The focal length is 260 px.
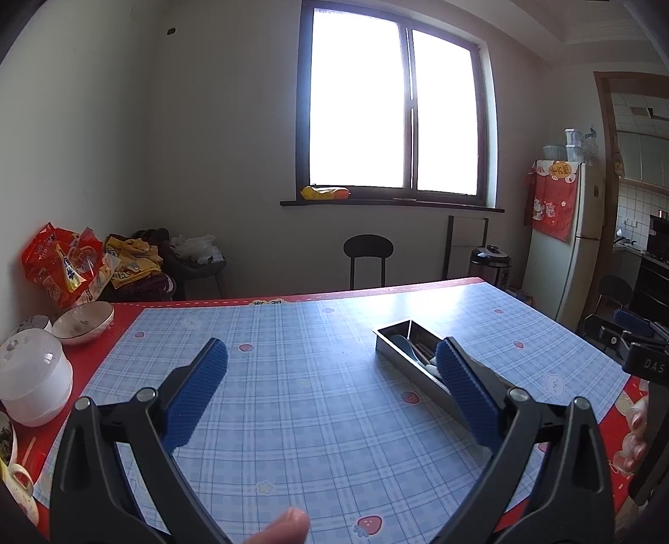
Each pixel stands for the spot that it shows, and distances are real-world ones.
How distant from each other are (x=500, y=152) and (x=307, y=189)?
1.455 m

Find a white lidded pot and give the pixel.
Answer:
[29, 377]

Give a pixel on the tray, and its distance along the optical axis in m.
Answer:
(398,358), 0.411 m

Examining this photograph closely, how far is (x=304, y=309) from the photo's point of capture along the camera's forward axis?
0.624m

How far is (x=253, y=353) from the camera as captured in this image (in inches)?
17.79

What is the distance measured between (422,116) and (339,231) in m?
0.982

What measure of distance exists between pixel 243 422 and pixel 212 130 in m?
1.320

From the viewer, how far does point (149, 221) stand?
3.691ft

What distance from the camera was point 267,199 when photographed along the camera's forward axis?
4.173ft

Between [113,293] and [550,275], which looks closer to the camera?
[113,293]

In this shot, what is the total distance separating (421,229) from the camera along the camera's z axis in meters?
1.530

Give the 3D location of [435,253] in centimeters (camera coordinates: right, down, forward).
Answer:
(65.9, -11.6, 161.0)

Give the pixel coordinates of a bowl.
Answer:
[83, 322]

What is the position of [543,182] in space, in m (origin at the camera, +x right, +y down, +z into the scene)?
(1.561, -0.658, 1.400)

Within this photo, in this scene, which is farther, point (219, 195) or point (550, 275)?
point (550, 275)

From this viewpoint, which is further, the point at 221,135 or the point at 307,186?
the point at 307,186

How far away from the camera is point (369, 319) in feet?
1.912

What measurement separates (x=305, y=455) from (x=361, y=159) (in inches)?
59.15

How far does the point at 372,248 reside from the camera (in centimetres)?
128.6

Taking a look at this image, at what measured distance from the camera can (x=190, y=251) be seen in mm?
1023
